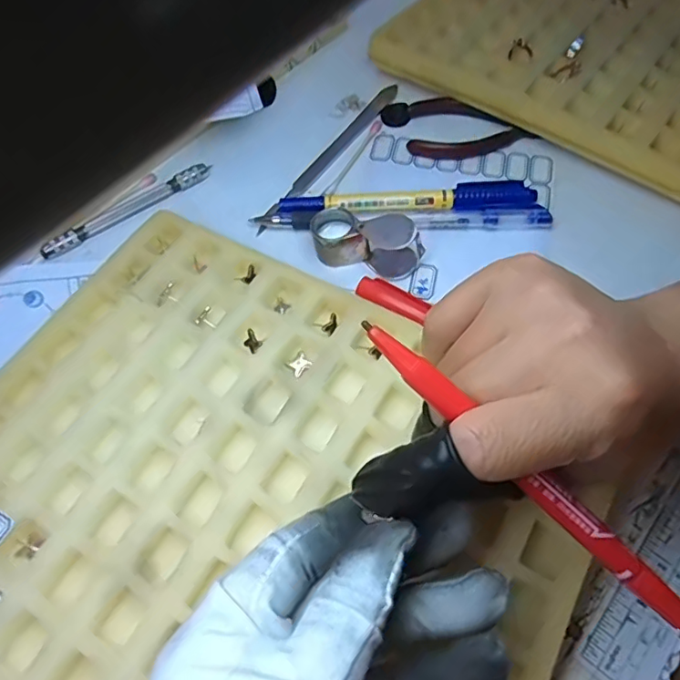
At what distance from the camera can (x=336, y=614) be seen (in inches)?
5.91

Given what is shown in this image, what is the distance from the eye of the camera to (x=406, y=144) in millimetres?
341

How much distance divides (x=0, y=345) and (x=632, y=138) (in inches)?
13.97

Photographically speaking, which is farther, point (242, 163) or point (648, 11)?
point (648, 11)

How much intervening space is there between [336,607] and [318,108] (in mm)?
315

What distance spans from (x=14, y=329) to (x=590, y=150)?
327 mm

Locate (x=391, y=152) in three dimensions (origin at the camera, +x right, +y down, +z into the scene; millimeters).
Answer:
(32, -115, 341)

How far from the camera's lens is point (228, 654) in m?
0.143

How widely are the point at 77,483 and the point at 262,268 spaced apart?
0.130m

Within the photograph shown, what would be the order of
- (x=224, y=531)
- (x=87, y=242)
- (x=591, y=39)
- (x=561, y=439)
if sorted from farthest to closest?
(x=591, y=39), (x=87, y=242), (x=224, y=531), (x=561, y=439)

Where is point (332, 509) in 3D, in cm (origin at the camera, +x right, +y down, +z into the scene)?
(-0.2, 5.3, 17.5)

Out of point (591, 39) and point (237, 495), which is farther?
point (591, 39)

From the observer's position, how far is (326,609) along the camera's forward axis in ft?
0.500

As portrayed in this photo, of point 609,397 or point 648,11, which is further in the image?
point 648,11

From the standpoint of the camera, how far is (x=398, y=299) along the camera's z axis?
0.918 feet

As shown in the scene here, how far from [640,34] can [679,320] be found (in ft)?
0.842

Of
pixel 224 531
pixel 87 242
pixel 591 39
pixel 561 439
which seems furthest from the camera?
pixel 591 39

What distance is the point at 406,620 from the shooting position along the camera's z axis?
0.173m

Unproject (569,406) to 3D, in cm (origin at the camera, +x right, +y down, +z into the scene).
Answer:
(6.1, 1.8, 14.8)

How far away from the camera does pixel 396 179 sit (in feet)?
1.098

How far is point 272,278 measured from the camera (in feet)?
0.913

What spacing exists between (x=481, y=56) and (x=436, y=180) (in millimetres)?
89

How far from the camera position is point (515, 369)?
0.163 meters
